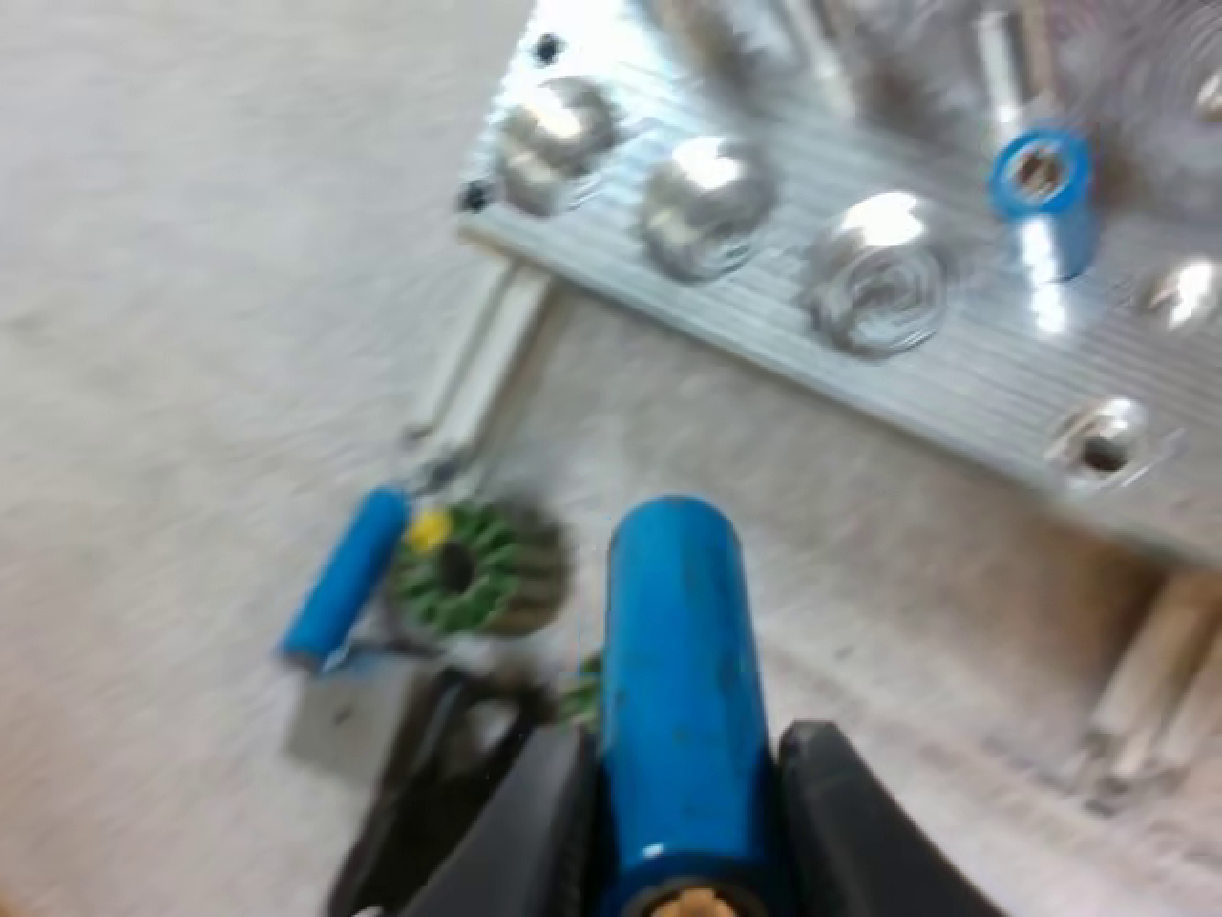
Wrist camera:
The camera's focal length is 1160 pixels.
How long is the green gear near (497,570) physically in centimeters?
about 5.2 centimeters
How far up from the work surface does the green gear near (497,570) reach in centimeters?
about 3.9 centimeters
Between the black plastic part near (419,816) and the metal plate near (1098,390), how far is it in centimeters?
about 21.8 centimeters
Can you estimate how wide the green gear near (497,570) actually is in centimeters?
about 3.7 centimeters
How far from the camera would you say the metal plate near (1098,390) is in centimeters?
about 26.5 centimeters
